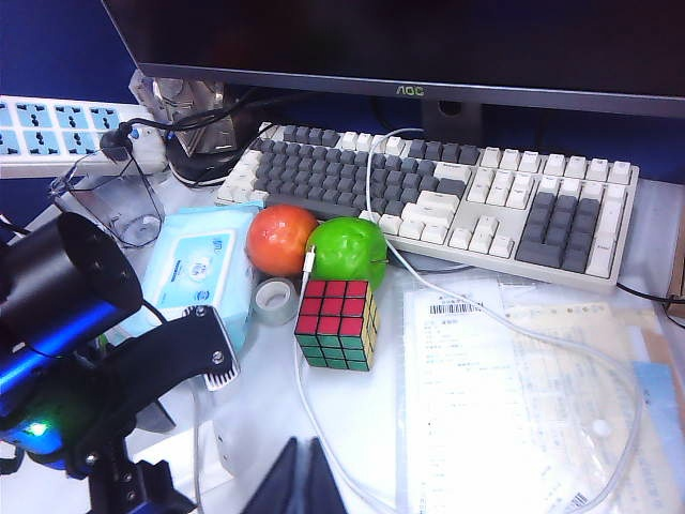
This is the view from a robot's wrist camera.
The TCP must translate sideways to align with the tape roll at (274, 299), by 7 centimeters to the left.
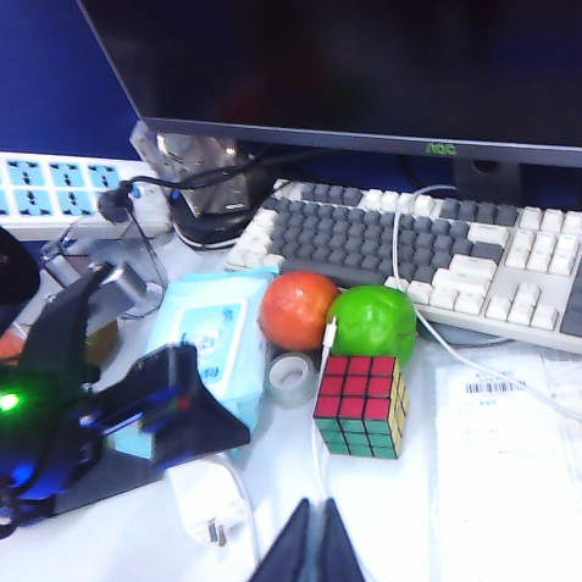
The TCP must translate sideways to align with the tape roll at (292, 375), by 7 centimeters to the left.
